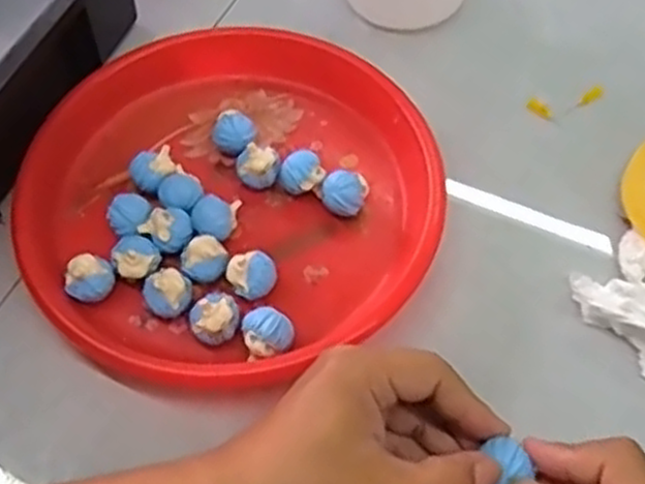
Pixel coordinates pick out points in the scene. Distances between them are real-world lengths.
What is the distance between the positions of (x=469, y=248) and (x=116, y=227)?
0.700ft

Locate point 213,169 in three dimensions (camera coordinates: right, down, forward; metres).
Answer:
(-0.072, -0.048, 0.522)

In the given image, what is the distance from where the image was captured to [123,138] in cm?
53.5

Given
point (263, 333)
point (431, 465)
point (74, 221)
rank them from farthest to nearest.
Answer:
point (74, 221), point (263, 333), point (431, 465)

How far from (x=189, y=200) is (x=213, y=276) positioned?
53mm

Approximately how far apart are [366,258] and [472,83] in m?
0.163

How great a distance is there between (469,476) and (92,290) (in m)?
0.231

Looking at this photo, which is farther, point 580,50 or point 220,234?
point 580,50

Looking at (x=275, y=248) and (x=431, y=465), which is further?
(x=275, y=248)

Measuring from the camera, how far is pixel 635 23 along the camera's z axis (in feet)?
1.976

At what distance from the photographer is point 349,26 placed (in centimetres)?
59.6

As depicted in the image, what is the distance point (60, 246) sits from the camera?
474 millimetres

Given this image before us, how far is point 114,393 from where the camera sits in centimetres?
44.3

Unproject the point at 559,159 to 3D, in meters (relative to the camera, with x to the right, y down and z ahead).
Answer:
(0.156, -0.055, 0.532)

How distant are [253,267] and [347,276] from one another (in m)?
0.060

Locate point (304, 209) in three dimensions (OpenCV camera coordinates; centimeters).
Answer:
(-1.2, -2.1, 50.5)

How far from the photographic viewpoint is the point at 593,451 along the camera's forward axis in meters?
0.351

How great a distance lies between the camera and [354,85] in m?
0.531

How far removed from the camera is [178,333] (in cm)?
46.0

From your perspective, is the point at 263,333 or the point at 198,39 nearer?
the point at 263,333

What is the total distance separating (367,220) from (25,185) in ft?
0.698

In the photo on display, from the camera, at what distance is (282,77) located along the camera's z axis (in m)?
0.553

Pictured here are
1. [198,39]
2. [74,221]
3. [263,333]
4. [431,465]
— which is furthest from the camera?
[198,39]
